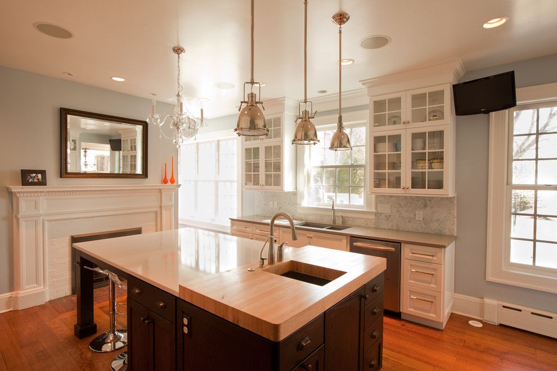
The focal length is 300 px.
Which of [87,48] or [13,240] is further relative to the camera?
[13,240]

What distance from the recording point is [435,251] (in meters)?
2.95

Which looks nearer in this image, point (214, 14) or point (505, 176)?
point (214, 14)

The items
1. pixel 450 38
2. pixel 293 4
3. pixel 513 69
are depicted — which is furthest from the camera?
pixel 513 69

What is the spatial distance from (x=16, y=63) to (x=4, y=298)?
251cm

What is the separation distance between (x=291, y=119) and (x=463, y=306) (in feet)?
10.5

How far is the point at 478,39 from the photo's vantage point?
2.50m

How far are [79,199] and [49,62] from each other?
161 cm

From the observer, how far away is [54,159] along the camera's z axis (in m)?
3.63

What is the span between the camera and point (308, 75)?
338 cm

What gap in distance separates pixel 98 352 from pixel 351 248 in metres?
2.60

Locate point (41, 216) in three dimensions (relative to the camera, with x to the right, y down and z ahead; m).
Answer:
(-2.74, 0.36, 3.51)

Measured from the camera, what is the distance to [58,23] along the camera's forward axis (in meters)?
2.29

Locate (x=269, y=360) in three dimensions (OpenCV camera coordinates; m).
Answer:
(-0.03, 0.69, 1.19)

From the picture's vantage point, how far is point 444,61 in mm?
2943

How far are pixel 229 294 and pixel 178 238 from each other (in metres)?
1.64

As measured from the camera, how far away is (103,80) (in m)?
3.69

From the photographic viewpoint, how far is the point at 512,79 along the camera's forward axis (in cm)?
276

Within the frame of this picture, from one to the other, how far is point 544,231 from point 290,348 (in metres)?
3.04

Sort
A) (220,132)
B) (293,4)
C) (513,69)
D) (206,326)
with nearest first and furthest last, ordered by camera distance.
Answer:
(206,326) → (293,4) → (513,69) → (220,132)

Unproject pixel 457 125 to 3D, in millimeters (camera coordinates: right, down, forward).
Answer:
(1932, -646, 3264)

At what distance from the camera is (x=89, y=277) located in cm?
276

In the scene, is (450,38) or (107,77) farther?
(107,77)
